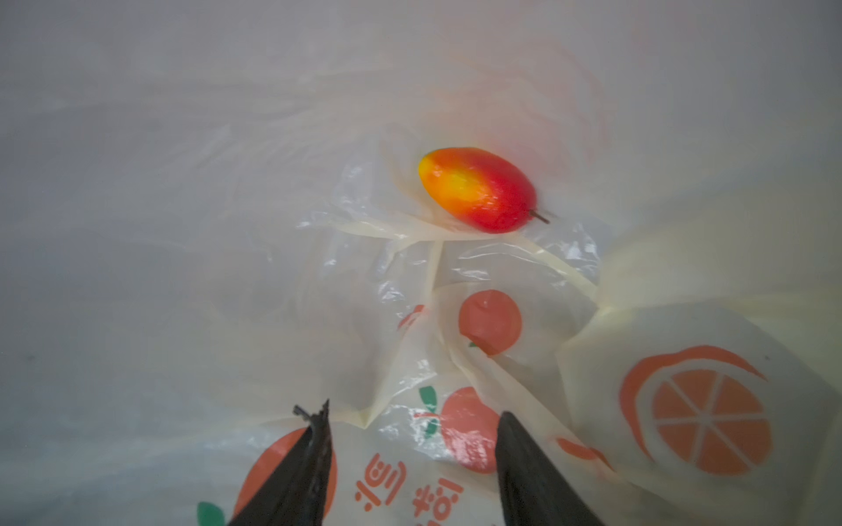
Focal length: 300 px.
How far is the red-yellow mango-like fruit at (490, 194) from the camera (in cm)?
23.1
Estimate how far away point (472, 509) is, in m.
0.158
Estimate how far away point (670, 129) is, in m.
0.227
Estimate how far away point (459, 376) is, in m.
0.188
